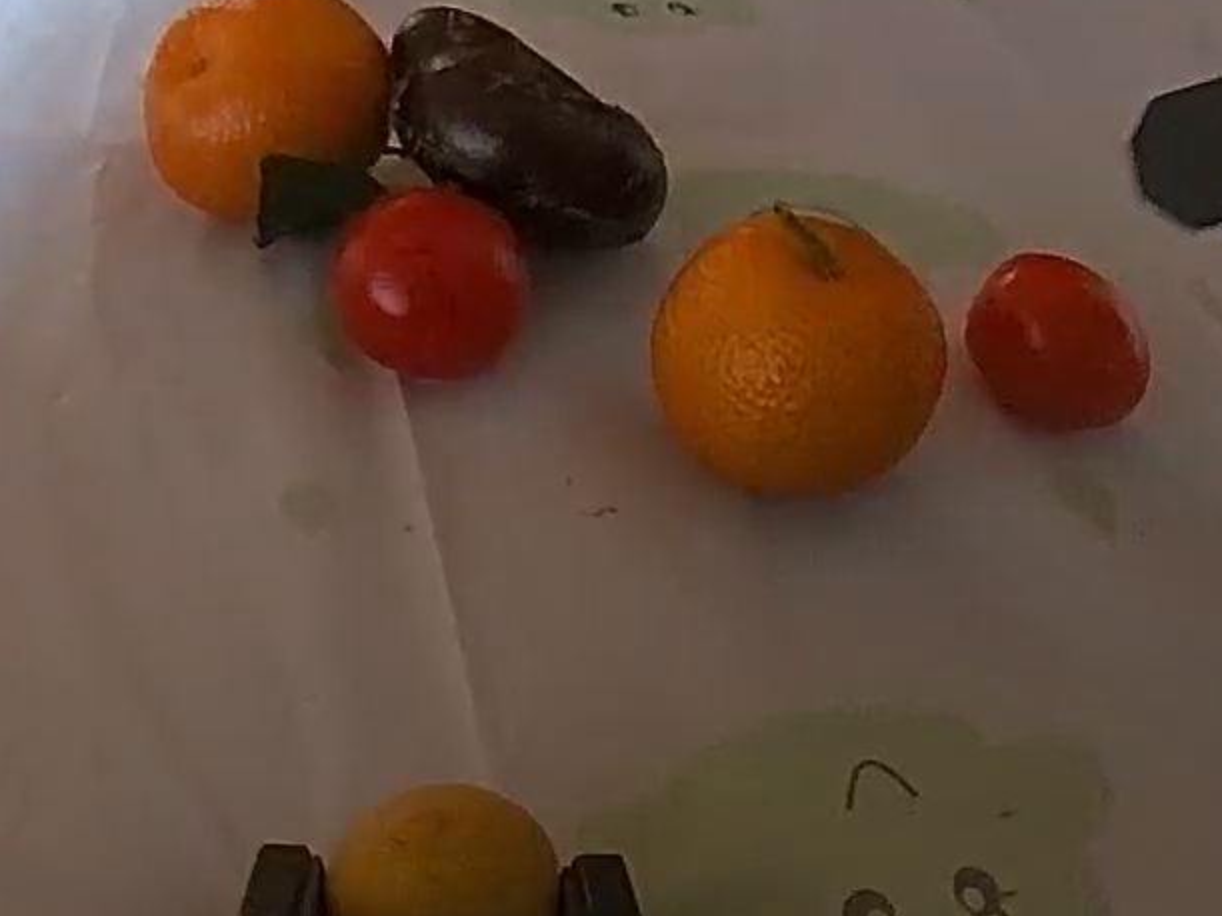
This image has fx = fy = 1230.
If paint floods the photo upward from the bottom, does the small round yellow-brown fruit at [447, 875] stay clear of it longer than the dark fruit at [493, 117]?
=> no
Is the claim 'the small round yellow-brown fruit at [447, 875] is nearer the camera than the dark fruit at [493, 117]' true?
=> yes
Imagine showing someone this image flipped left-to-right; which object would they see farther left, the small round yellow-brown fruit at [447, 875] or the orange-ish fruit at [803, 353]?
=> the orange-ish fruit
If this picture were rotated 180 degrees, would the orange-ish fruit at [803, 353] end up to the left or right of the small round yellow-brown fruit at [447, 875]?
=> left
